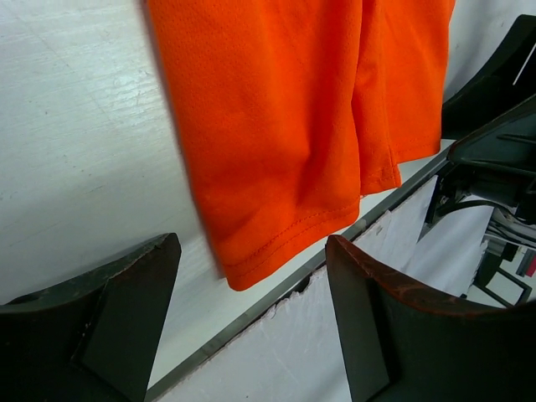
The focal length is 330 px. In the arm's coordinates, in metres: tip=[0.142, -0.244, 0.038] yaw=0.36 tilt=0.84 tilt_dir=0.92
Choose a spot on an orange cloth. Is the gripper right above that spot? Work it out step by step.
Orange cloth: pixel (302, 100)
Spot straight below the gripper: (226, 226)
Error right in the image ~ 0.050 m
Error up in the image ~ 0.054 m
Image right, in the arm's axes = (cos(yaw), sin(yaw)) = (cos(0.36), sin(0.36)) = (0.936, 0.352)
Image up, in the arm's axes = (-sin(yaw), cos(yaw)) = (-0.352, 0.936)
Move = error right * image right + error up * image up = 0.050 * (0.936, 0.352) + 0.054 * (-0.352, 0.936) = (0.028, 0.068) m
Target = tip + move = (0.142, -0.244) + (0.028, 0.068) = (0.170, -0.176) m
Distance to move = sqrt(0.028**2 + 0.068**2) = 0.074 m
Lined up (within 0.02 m)? 0.074 >= 0.02, so no
